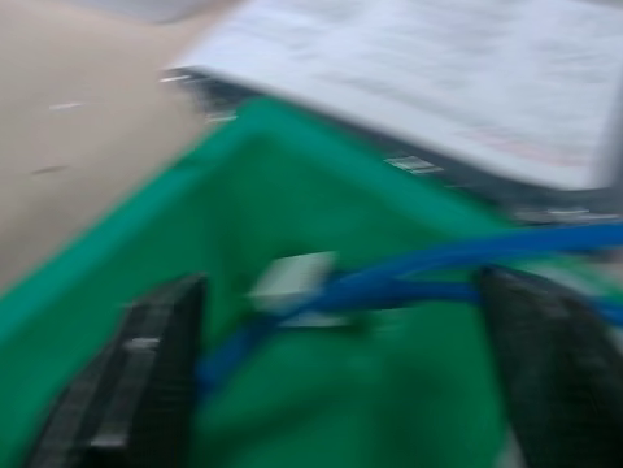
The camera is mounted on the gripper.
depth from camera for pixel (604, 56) Its depth is about 8.7 in.
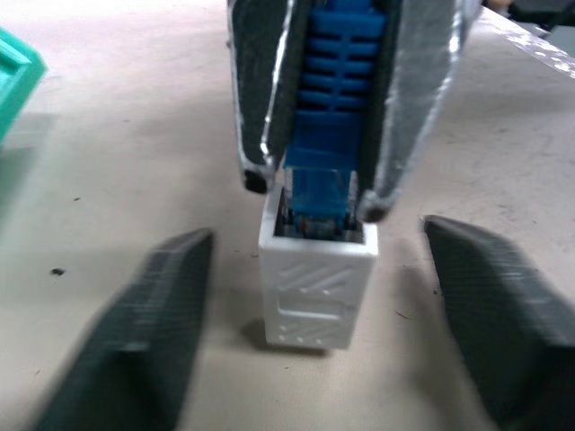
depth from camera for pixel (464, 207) Its depth is about 4.8 in.
